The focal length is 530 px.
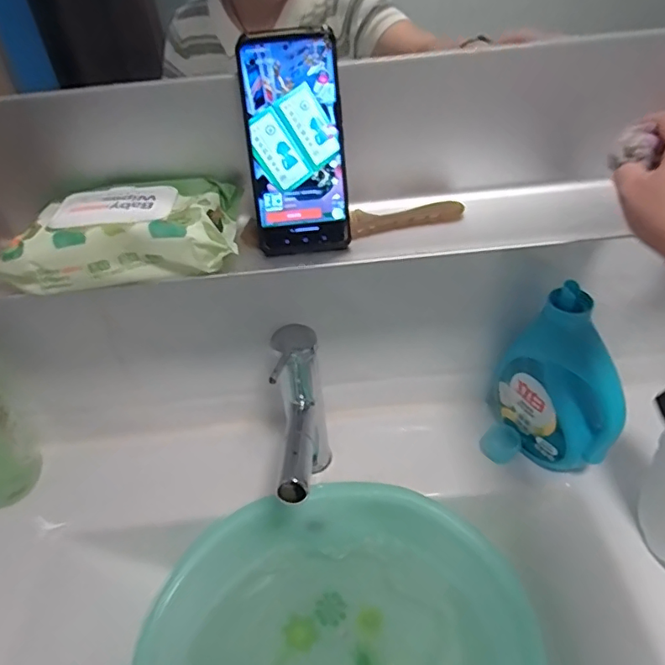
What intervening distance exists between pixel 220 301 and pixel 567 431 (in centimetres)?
42.5

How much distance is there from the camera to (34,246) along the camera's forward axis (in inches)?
16.35

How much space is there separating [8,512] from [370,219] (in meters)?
0.570

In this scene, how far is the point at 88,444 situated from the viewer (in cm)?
70.6

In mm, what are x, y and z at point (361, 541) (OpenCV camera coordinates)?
(36, 257, 649)

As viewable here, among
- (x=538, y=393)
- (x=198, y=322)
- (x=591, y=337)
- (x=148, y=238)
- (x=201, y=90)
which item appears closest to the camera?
(x=148, y=238)

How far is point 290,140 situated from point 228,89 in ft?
0.254

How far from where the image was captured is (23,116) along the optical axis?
17.76 inches

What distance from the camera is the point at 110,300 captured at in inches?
24.06

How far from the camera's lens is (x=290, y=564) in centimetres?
64.3

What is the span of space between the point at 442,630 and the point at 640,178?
488 millimetres

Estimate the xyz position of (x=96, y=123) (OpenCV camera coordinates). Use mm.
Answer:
(-209, -186, 466)

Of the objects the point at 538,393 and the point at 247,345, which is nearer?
the point at 538,393

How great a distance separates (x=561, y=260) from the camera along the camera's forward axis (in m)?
0.614

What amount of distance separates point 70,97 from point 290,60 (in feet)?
0.638

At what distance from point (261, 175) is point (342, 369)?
318 millimetres

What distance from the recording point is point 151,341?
66.2cm

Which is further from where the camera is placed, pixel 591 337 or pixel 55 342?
pixel 55 342

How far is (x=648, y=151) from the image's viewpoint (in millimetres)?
361

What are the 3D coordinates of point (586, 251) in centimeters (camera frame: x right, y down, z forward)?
(29.2, -9.3, 60.4)

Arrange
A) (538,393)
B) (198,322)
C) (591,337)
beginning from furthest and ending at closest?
(198,322) → (538,393) → (591,337)

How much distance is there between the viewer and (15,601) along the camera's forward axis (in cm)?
56.9

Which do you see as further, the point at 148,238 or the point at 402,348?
the point at 402,348
